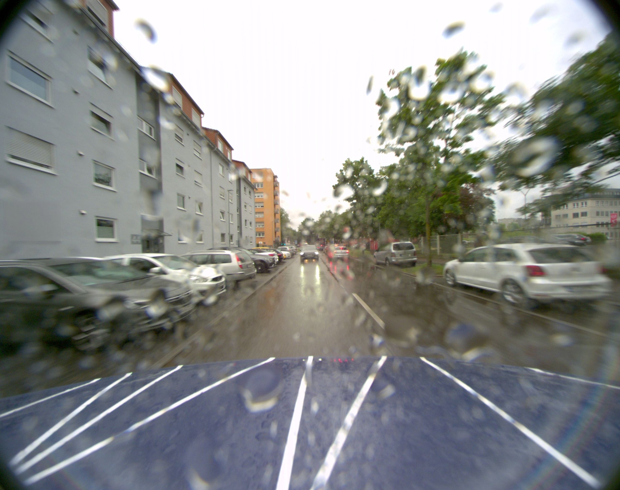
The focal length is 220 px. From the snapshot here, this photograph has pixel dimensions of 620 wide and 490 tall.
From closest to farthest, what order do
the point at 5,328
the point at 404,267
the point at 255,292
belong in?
the point at 5,328 → the point at 255,292 → the point at 404,267

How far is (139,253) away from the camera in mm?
13311

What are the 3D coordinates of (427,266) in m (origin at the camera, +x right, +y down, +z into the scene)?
(6.03, 0.99, 11.30)

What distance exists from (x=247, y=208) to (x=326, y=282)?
2985 centimetres

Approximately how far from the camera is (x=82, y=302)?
3346 mm

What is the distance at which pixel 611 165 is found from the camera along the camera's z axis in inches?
276

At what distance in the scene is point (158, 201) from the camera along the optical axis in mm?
15446

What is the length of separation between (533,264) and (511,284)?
61 centimetres

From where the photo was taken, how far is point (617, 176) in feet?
27.1

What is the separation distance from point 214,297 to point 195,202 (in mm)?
16829

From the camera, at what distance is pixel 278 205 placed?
236 ft

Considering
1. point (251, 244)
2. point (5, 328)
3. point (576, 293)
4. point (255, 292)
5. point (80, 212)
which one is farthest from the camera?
point (251, 244)

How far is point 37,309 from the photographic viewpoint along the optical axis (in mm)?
3269

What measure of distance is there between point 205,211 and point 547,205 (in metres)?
24.4

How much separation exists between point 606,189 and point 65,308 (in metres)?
17.6

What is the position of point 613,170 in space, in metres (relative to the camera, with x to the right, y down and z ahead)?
(12.23, -3.10, 8.80)

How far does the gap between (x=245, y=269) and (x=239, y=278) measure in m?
0.55

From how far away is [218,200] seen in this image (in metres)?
24.9

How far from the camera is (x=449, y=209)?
11123 mm

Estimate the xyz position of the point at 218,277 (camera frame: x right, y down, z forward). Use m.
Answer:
(-2.87, 0.94, 6.71)

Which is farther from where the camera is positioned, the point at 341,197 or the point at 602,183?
the point at 341,197

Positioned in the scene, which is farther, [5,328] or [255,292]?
[255,292]

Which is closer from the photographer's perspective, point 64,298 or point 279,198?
point 64,298
